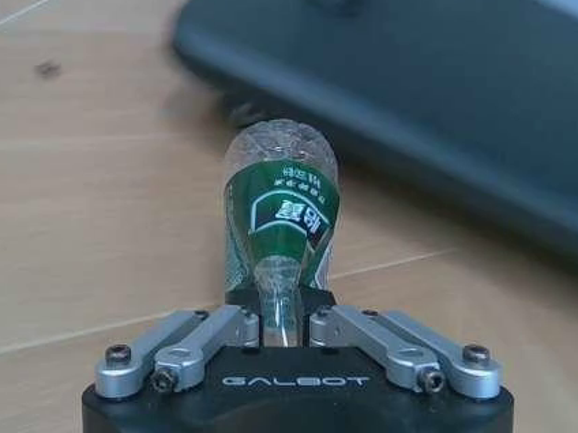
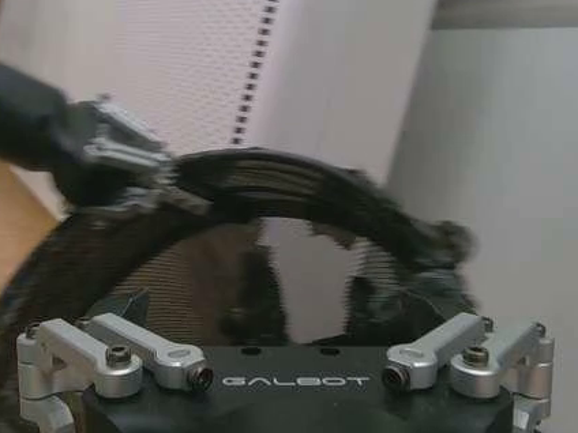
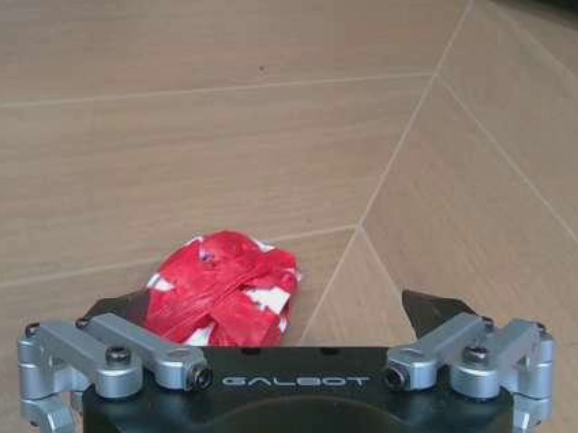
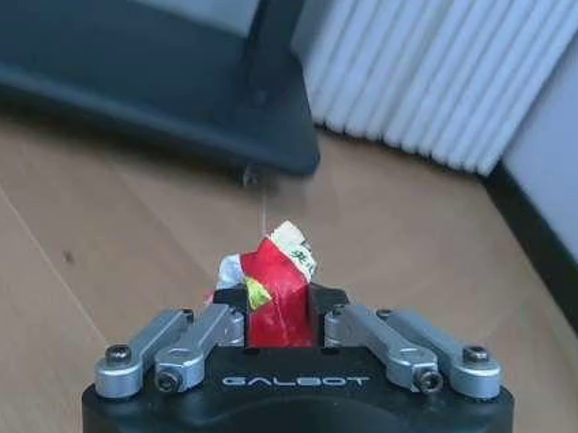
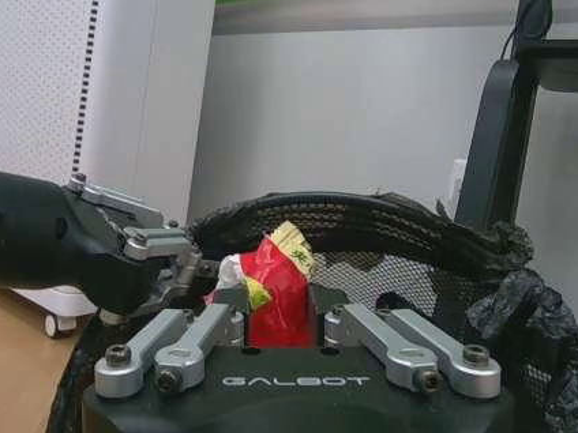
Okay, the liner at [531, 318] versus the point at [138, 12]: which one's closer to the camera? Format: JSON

{"result": "liner at [531, 318]"}

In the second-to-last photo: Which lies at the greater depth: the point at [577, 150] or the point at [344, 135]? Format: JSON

{"result": "point at [344, 135]"}

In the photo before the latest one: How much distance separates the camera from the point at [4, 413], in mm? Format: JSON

{"result_mm": 372}

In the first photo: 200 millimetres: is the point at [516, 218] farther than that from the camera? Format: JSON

{"result": true}

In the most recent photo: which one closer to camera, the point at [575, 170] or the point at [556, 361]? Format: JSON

{"result": "point at [556, 361]"}

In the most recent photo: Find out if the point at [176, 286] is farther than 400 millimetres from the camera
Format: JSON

{"result": false}

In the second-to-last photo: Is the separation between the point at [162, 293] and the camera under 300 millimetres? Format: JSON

{"result": false}

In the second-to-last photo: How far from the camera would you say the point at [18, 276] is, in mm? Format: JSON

{"result_mm": 465}

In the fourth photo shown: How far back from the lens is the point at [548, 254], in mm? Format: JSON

{"result_mm": 820}

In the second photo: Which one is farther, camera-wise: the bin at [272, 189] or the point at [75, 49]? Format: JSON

{"result": "point at [75, 49]"}

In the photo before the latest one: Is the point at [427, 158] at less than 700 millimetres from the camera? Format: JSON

{"result": false}

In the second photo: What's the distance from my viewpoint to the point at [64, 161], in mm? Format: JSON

{"result_mm": 277}

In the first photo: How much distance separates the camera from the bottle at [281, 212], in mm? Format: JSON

{"result_mm": 221}

